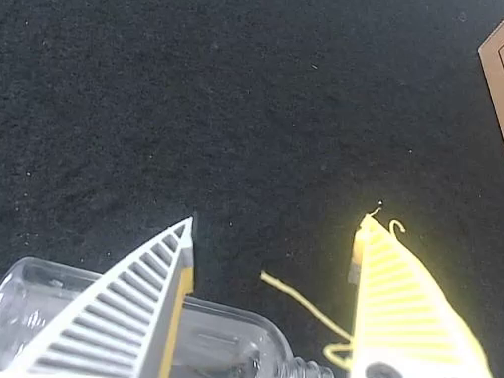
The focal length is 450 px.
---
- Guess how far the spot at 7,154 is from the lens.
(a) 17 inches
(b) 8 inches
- (b) 8 inches
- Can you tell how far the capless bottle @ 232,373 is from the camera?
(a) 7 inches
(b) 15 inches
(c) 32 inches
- (a) 7 inches
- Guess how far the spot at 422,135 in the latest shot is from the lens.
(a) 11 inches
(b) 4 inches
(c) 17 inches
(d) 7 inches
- (a) 11 inches
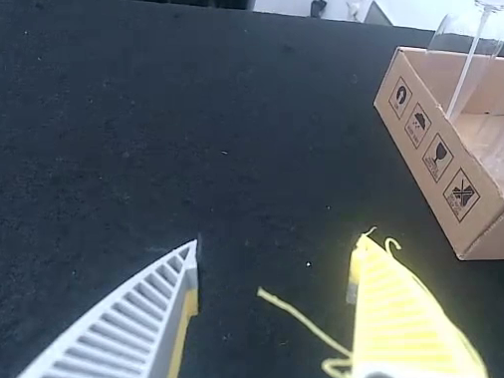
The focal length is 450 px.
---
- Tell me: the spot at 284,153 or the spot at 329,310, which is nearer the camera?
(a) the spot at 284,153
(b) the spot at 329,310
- (b) the spot at 329,310
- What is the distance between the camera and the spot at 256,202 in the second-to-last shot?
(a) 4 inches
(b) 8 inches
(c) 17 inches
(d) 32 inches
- (b) 8 inches
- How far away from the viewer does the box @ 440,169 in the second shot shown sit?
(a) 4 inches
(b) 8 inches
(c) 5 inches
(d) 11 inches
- (d) 11 inches
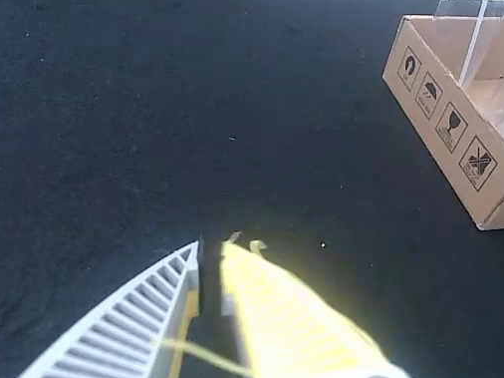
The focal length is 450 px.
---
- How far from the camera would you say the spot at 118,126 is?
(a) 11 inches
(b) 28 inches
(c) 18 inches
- (a) 11 inches
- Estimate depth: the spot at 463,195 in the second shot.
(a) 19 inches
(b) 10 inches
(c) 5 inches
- (b) 10 inches
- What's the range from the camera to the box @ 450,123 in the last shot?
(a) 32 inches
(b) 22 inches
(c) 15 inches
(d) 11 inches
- (d) 11 inches
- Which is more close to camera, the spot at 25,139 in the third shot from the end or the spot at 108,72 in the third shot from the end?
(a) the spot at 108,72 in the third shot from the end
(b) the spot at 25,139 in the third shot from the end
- (b) the spot at 25,139 in the third shot from the end
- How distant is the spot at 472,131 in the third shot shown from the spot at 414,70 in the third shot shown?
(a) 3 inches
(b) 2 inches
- (a) 3 inches
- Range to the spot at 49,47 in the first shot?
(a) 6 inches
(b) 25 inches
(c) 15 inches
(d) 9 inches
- (d) 9 inches
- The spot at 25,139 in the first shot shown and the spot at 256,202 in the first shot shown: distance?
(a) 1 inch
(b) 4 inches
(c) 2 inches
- (b) 4 inches
